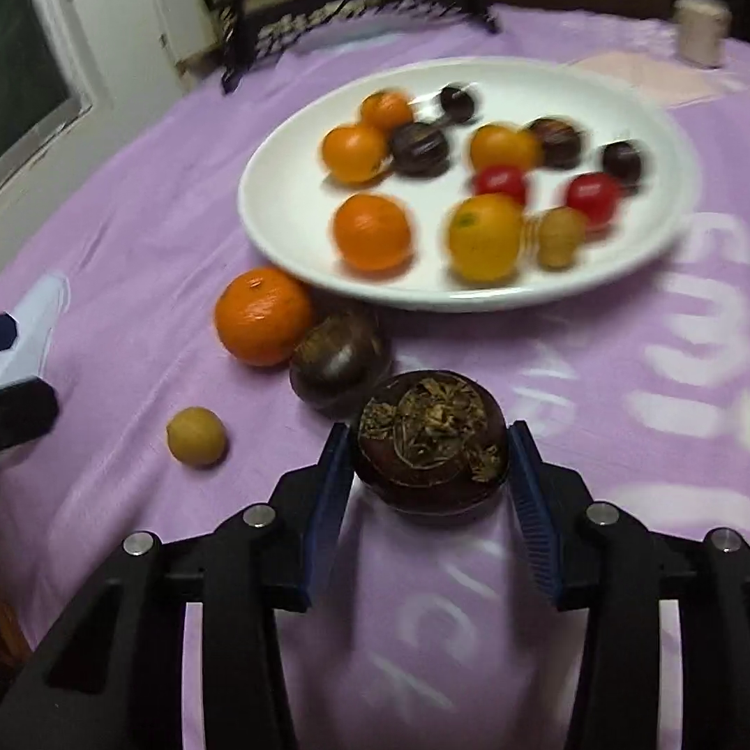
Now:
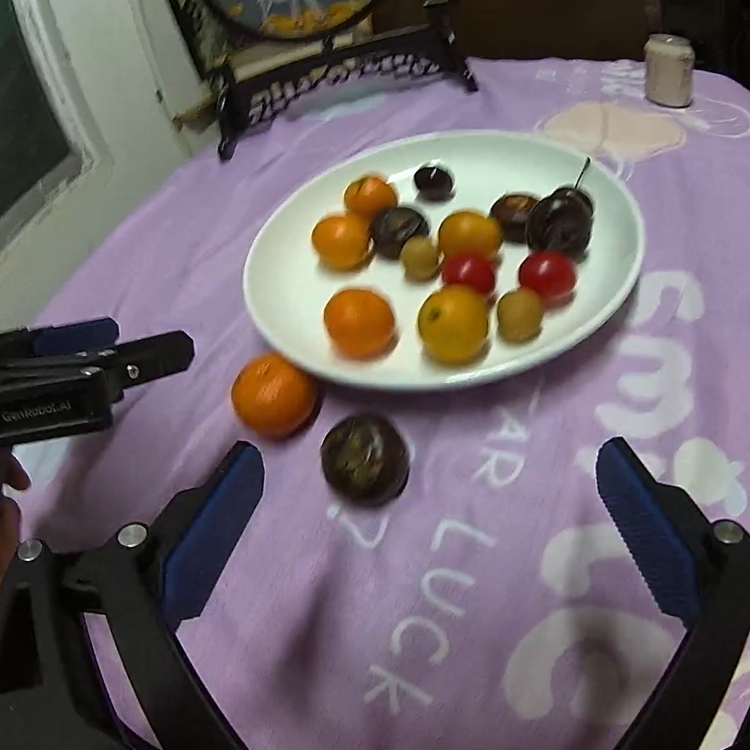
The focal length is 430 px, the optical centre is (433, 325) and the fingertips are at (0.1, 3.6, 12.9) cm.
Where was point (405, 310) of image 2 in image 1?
[426, 223]
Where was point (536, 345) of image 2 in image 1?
[579, 272]
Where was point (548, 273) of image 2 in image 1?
[592, 196]
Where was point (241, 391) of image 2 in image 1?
[228, 307]
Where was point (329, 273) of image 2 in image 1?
[337, 188]
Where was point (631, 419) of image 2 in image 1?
[686, 364]
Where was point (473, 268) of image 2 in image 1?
[509, 180]
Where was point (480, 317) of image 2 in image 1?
[515, 233]
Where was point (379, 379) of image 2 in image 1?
[395, 294]
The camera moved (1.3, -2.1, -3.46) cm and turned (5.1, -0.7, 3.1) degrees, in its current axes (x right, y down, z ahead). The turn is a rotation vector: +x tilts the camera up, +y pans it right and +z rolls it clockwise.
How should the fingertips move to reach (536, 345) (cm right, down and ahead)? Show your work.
Same point in image 1: (579, 272)
Lens distortion: too large to triangulate
Estimated depth ≈ 21.1 cm
Right of the camera = (x − centre x) × depth / focal length = (536 − 433) × 21.1 / 430 = 5.1 cm
Down from the camera = (y − centre y) × depth / focal length = (345 − 325) × 21.1 / 430 = 1.0 cm
Offset = (right, down, depth) − fingertips = (5.1, 1.0, 21.1) − (0.1, 3.6, 12.9) = (5.0, -2.6, 8.2) cm
Between the fingers? no
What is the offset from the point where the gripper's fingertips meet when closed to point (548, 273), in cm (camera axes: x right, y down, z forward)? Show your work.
Same point in image 1: (592, 196)
Lens distortion: too large to triangulate
Estimated depth ≈ 21.8 cm
Right of the camera ≈ 6.0 cm
Down from the camera ≈ -2.7 cm
Offset = (right, down, depth) − fingertips = (6.0, -2.7, 21.8) − (0.1, 3.6, 12.9) = (5.9, -6.3, 8.9) cm
Between the fingers? no
